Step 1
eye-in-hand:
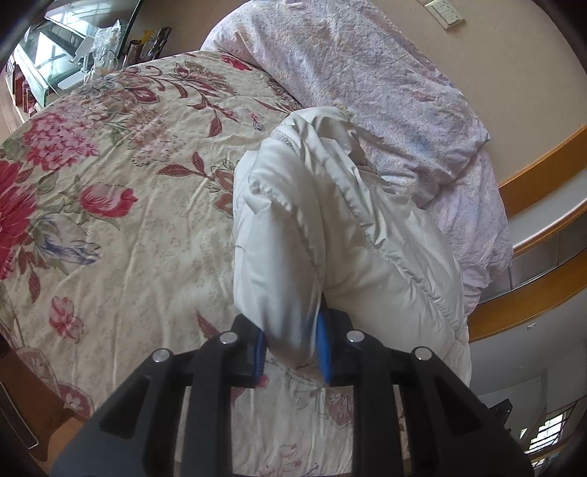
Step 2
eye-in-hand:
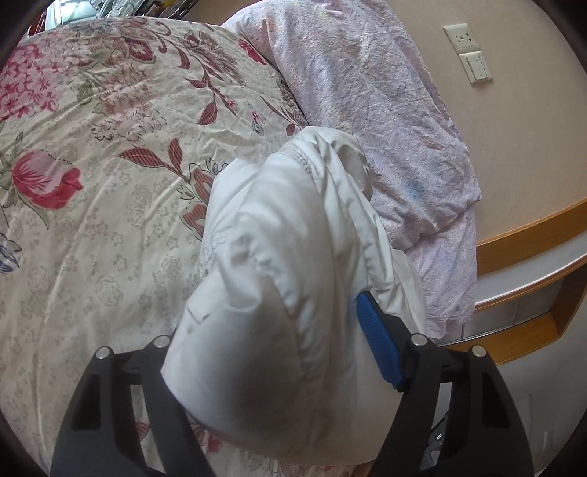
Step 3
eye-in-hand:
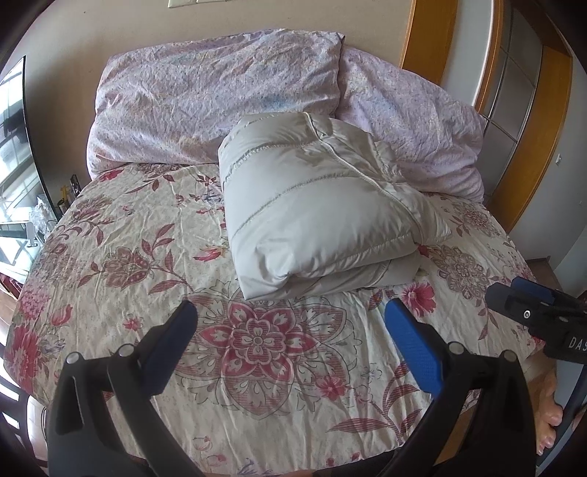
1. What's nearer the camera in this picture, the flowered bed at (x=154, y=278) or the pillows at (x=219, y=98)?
The flowered bed.
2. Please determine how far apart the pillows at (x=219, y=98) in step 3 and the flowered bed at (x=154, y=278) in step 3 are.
~0.38 metres.
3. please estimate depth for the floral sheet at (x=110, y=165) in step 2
~0.09 metres.
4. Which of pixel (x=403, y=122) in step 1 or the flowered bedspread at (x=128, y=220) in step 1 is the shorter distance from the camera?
The flowered bedspread at (x=128, y=220) in step 1.
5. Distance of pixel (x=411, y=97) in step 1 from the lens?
~0.36 metres.
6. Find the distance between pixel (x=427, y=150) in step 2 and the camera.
~0.39 metres.
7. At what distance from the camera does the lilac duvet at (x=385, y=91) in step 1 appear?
~0.36 metres.
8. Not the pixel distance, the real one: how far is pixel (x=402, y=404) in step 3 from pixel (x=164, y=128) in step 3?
~0.62 metres.
